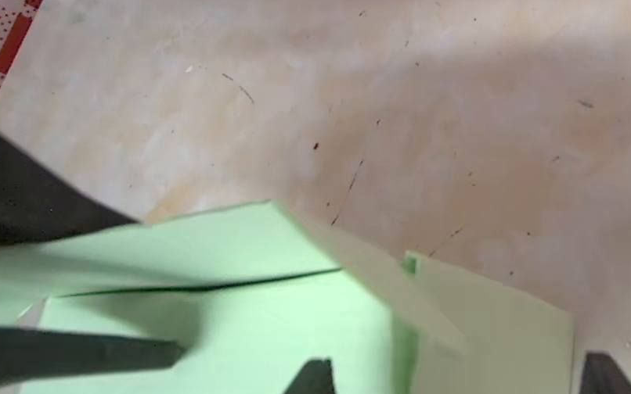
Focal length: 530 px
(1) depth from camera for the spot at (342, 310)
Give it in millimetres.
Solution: 124
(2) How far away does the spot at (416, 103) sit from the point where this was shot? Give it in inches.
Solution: 10.1
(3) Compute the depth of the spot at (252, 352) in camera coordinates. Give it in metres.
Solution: 0.140
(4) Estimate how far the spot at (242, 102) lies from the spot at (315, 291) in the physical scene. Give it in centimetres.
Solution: 24.0
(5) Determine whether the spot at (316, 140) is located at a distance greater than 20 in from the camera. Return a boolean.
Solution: false
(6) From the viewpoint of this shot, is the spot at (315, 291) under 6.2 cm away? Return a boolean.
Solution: false
